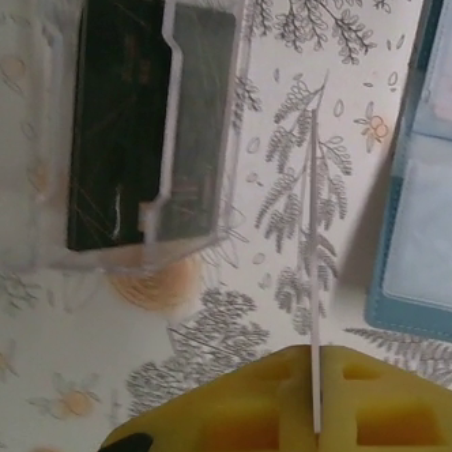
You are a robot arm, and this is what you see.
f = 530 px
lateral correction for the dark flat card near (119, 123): 6.3 centimetres left
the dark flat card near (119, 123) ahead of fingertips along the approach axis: 9.3 centimetres
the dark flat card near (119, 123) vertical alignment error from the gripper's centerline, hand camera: 1.3 centimetres up
